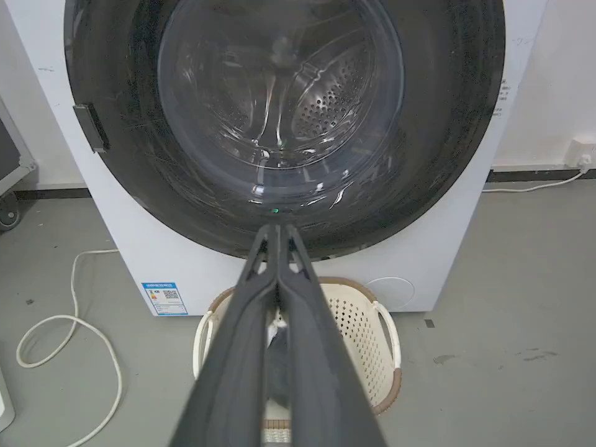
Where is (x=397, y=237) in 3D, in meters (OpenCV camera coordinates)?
(0.168, 0.024, 0.519)

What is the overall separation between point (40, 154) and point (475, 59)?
1.289m

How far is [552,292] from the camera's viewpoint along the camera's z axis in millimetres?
714

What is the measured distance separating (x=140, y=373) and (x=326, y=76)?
640 millimetres

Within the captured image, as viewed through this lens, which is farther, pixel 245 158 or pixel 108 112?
pixel 245 158

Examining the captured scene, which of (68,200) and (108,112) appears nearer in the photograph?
(108,112)

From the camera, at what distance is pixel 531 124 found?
0.946 metres

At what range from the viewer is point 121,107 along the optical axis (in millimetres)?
360

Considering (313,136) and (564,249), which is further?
(564,249)

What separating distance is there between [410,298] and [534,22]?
484 millimetres

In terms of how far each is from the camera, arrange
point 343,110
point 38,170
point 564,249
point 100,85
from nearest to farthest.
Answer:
1. point 100,85
2. point 343,110
3. point 564,249
4. point 38,170

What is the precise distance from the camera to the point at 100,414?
532mm

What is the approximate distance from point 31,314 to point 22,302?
0.068m

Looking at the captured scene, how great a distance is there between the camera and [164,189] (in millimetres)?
422

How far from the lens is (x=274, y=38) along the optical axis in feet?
1.188

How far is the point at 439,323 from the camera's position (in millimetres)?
665

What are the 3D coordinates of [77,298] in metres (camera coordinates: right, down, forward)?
(-0.562, 0.192, 0.742)

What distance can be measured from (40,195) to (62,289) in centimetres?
57.3

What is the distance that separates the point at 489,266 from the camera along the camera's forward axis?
2.577 feet

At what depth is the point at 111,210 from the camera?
1.561 ft

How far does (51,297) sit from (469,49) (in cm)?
100.1

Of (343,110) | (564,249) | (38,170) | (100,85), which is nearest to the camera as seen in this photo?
(100,85)

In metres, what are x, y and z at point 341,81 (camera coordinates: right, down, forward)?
(0.057, -0.189, 0.397)
